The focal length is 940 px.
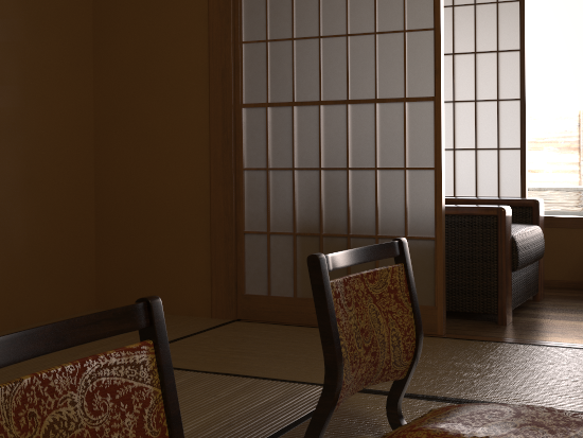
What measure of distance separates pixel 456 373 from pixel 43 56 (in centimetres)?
240

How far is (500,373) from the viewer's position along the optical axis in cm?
331

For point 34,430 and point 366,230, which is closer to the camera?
point 34,430

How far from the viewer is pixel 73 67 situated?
456 centimetres

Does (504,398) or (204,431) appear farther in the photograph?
(504,398)

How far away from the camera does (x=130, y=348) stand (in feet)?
4.68

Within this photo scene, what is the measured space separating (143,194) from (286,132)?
3.49 metres

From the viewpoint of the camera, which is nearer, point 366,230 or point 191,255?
point 191,255

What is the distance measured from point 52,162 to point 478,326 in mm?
2111

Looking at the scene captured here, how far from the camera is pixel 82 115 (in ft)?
15.2

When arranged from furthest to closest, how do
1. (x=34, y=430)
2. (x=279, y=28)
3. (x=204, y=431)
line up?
(x=279, y=28) → (x=204, y=431) → (x=34, y=430)

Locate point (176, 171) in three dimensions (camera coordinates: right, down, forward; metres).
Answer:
(-0.55, -0.23, 4.51)

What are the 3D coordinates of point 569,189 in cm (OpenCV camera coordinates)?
(314, -34, 1064)

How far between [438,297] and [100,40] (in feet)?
6.91

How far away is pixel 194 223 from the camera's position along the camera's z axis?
4.48m

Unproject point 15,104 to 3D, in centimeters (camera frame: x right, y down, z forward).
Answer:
(-124, -52, 420)

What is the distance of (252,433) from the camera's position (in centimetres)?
263

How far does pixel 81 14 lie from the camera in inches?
181

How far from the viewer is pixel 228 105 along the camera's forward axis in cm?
435

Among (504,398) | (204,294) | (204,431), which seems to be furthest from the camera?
(204,294)

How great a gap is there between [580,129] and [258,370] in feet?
28.5

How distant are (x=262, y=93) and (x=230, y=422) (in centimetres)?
574

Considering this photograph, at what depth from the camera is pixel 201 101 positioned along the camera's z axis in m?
4.42
